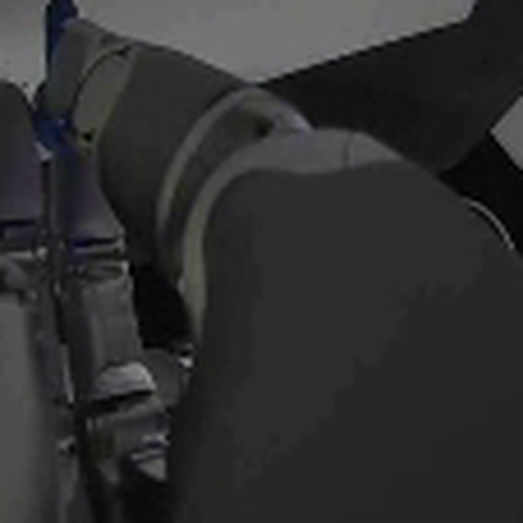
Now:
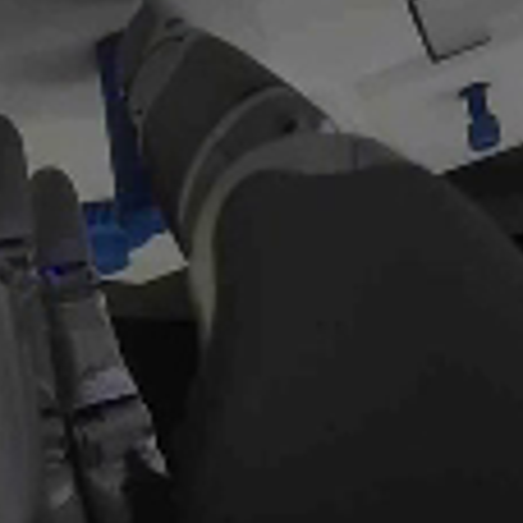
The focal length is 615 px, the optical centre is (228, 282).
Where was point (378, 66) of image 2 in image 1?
out of view
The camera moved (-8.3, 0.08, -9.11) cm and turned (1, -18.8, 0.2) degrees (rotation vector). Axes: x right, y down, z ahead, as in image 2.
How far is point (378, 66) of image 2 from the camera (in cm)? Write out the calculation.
Match in image 1: out of view, so can't triangulate
Depth ≈ 20.6 cm
